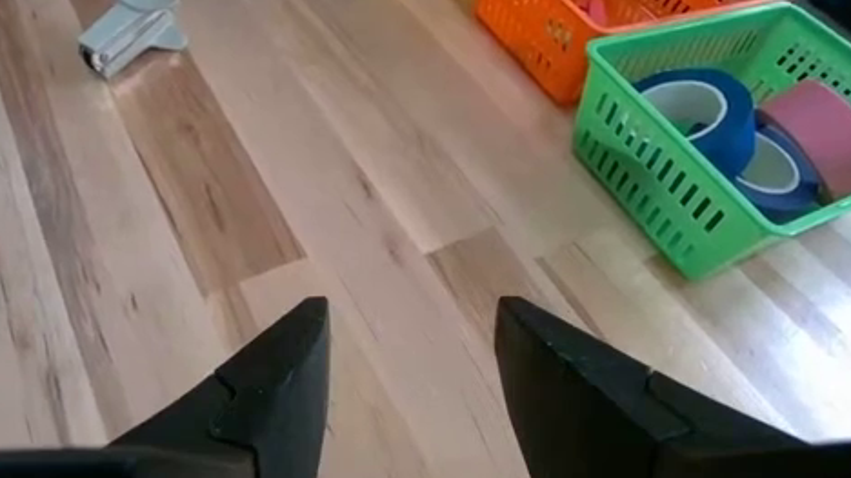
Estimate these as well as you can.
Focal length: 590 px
fingertips to the blue roll located at <710, 108> along approach axis (metres): 0.17
required fingertip move to reach the silver staple remover located at <130, 26> (metres; positive means right and up and forward): (-0.12, 0.04, 0.19)
the blue roll located at <710, 108> horizontal side vs hand: right
fingertips to the pink roll located at <826, 137> (metres): 0.25
